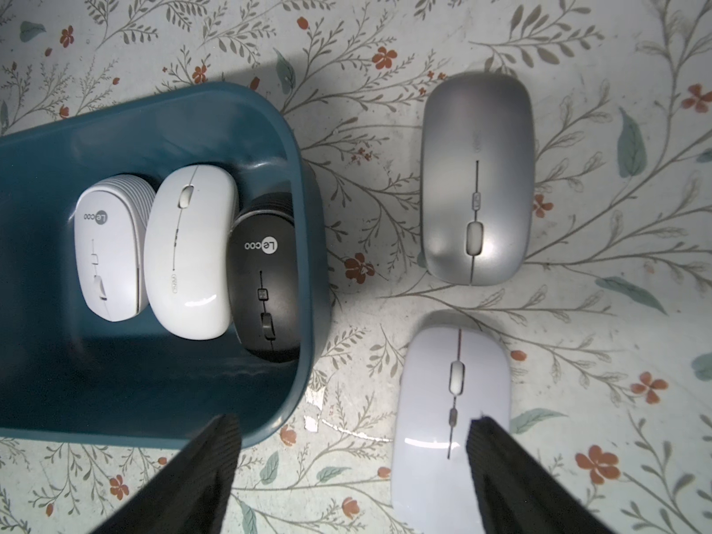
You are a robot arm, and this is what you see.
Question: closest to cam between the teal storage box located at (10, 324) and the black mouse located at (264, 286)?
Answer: The black mouse is in front.

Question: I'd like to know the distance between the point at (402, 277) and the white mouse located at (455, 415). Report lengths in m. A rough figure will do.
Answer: Just about 0.08 m.

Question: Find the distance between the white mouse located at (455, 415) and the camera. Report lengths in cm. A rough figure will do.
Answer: I'd estimate 16 cm.

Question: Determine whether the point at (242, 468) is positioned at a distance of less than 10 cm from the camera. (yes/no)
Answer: No.

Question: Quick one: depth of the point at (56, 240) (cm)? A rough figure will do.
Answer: The depth is 23 cm.

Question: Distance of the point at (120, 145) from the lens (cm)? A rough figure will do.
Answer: It's roughly 18 cm from the lens.

